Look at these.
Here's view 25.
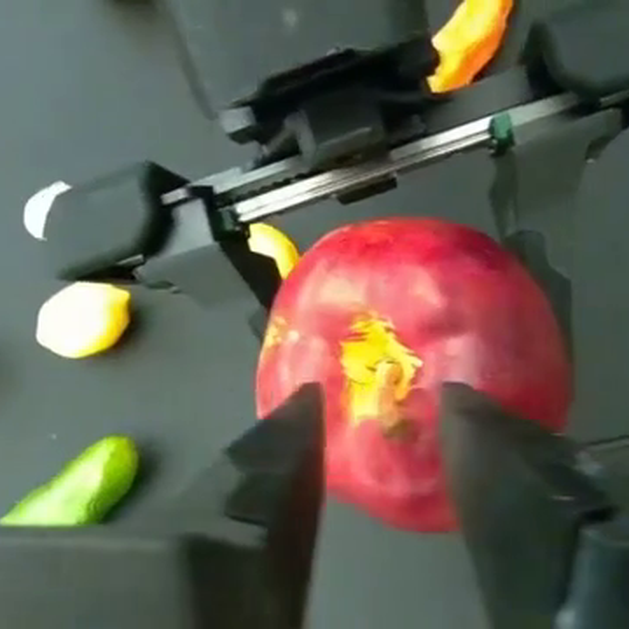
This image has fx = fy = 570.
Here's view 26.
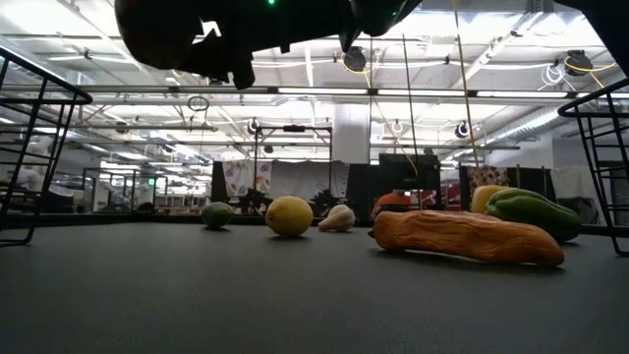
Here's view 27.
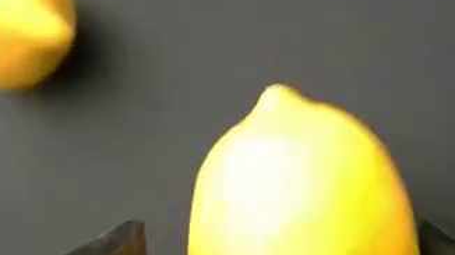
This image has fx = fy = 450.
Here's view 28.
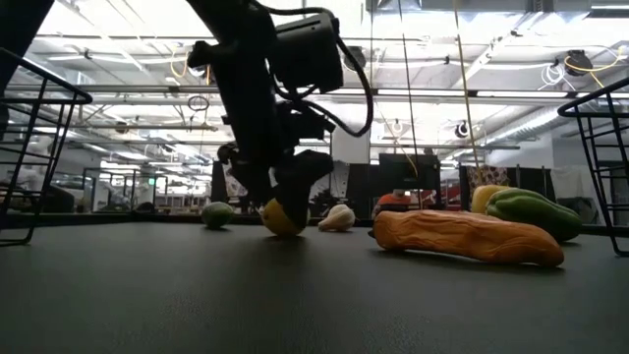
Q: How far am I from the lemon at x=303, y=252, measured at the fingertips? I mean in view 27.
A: About 0.028 m
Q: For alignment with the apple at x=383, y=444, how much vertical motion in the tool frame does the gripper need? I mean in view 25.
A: 0.012 m down
